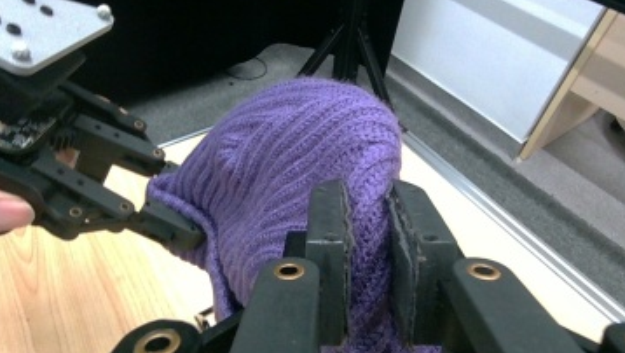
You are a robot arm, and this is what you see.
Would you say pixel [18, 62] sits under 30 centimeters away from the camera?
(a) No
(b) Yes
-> (b) Yes
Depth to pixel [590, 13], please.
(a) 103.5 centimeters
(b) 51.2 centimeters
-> (a) 103.5 centimeters
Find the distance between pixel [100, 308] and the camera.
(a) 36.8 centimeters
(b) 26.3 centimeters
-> (a) 36.8 centimeters
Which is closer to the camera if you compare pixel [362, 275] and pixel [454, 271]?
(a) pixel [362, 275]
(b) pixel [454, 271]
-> (b) pixel [454, 271]
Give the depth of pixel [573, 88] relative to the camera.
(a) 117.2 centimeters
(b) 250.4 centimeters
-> (a) 117.2 centimeters
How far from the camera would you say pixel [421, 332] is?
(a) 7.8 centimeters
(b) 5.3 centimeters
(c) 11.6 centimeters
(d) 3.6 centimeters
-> (a) 7.8 centimeters
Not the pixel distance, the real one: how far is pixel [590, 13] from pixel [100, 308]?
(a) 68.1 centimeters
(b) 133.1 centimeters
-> (b) 133.1 centimeters
